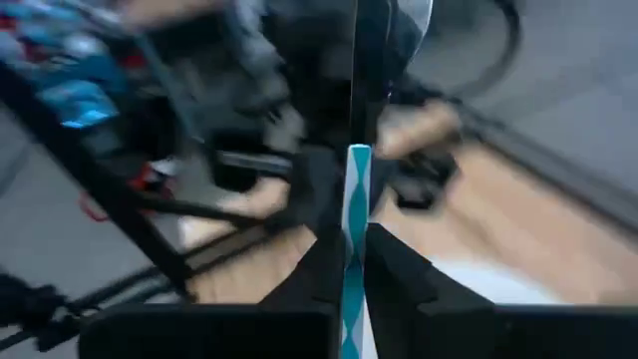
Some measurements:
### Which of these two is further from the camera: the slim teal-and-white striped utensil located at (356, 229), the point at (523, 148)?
the point at (523, 148)

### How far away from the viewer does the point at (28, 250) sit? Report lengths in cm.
212.9 cm

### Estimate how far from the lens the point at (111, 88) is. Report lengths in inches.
80.8 in

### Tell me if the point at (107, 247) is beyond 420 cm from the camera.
nope

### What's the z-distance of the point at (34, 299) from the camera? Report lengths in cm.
56.2 cm

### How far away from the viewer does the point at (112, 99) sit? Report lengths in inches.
82.2 in

